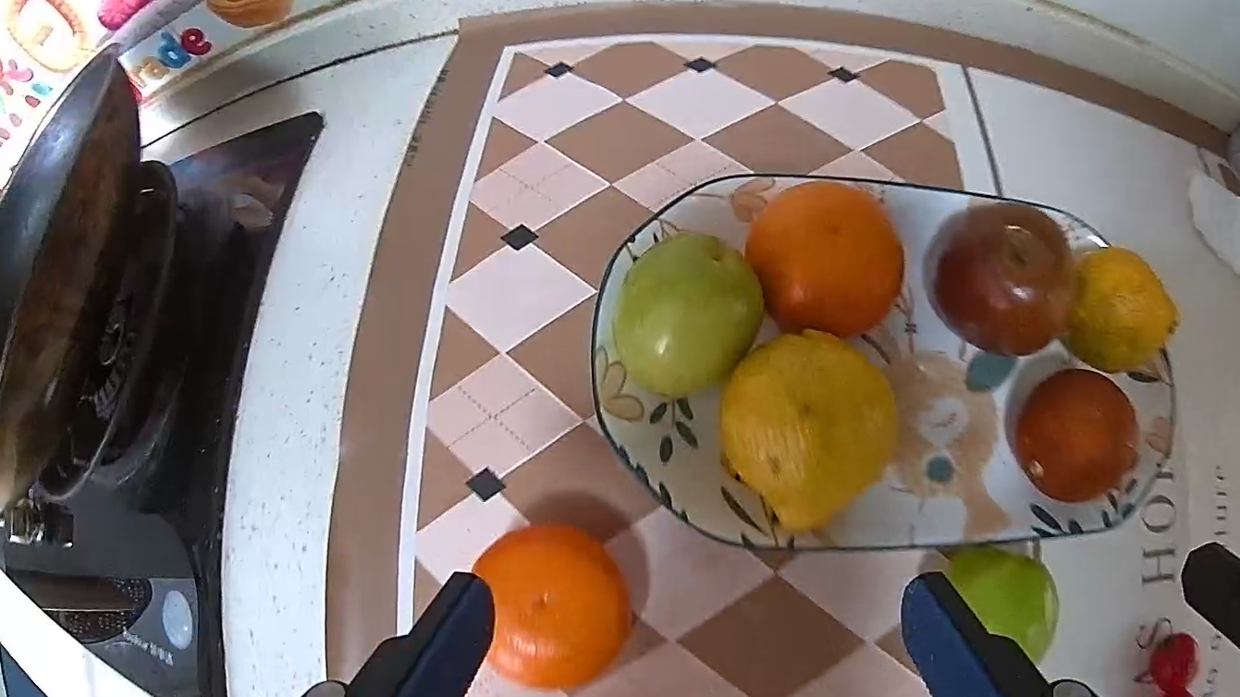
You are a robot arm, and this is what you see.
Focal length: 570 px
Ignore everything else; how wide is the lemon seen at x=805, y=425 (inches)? 2.3
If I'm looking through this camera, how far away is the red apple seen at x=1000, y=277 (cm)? 18.9
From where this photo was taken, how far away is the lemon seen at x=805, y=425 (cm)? 16.9
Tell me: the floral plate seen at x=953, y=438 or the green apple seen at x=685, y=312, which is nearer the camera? green apple
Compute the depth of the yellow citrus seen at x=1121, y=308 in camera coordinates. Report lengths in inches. 7.3
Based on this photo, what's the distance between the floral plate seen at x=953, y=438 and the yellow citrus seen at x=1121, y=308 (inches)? 3.8
